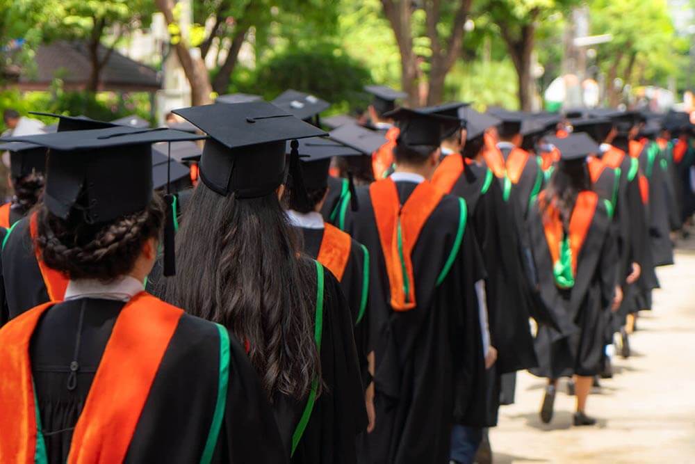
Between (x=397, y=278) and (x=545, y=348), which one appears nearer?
(x=397, y=278)

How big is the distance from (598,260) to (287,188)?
24.2 ft

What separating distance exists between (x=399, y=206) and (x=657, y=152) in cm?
1531

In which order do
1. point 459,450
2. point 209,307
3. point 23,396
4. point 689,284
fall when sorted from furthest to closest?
1. point 689,284
2. point 459,450
3. point 209,307
4. point 23,396

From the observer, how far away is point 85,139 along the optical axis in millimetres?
5223

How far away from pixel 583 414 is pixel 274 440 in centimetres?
959

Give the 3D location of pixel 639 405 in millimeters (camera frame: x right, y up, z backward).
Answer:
(1977, -1173, -15853)

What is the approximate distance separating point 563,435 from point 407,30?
17.6 m

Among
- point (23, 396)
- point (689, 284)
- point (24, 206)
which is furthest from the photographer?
point (689, 284)

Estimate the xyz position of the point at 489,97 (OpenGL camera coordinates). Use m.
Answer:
(4.55, 4.30, -74.88)

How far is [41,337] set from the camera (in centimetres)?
498

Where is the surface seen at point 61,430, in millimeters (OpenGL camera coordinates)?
(-606, -419, -4951)

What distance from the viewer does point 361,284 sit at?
27.7 ft

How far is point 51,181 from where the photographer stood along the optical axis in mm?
5118

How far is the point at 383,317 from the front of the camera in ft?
33.8

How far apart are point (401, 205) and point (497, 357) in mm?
1936

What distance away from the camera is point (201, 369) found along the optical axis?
4998 mm

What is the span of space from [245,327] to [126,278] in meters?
0.91

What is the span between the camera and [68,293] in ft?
16.4

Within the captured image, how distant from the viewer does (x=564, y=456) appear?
13.3 m

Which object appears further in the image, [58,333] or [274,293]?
[274,293]

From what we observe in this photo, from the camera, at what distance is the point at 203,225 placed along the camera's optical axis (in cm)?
605

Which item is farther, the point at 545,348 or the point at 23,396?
the point at 545,348
